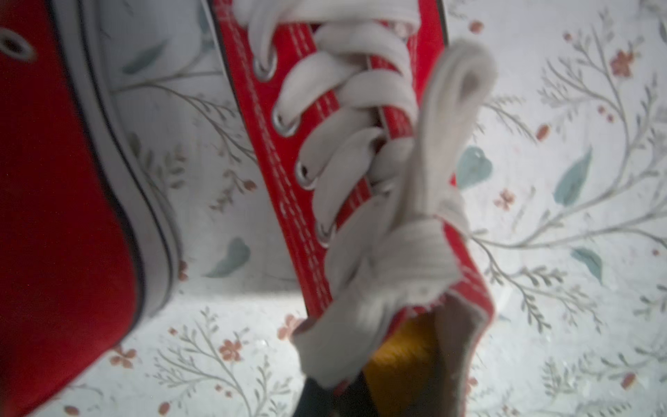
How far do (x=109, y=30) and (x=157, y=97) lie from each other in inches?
1.32

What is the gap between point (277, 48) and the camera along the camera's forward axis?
6.4 centimetres

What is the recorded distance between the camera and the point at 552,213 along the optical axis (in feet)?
0.417

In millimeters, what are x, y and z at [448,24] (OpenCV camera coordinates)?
(57, -85, 114)

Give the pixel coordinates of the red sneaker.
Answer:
[274,173]

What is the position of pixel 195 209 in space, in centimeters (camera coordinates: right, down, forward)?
(-7.0, 0.0, 11.9)

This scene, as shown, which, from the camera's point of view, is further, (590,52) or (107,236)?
(590,52)

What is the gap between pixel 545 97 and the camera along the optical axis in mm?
120

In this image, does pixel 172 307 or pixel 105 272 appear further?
pixel 172 307

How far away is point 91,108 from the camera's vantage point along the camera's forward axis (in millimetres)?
90

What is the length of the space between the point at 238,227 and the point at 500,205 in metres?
0.139

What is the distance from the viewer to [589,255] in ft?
0.429

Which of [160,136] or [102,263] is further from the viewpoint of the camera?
[160,136]

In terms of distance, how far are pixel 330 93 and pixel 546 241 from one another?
0.144m

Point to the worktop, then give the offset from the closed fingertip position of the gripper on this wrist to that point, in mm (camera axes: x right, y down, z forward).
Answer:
(542, 252), offset (116, -28, 34)

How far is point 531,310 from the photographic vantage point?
0.437 ft

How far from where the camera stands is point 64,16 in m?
0.088

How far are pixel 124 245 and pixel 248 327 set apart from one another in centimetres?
6.9

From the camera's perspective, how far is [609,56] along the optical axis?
0.119 metres
